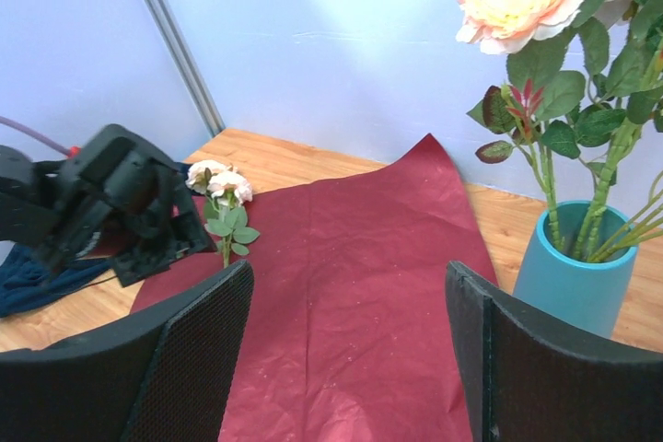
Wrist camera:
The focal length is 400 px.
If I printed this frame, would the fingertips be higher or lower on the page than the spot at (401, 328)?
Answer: In the frame, the fingertips appear higher than the spot at (401, 328).
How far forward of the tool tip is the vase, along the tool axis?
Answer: Looks like 6.9cm.
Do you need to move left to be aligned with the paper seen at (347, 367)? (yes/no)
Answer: yes
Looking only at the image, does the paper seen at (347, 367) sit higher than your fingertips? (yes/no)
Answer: No.
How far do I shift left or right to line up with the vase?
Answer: Maybe 16.3cm to the right.
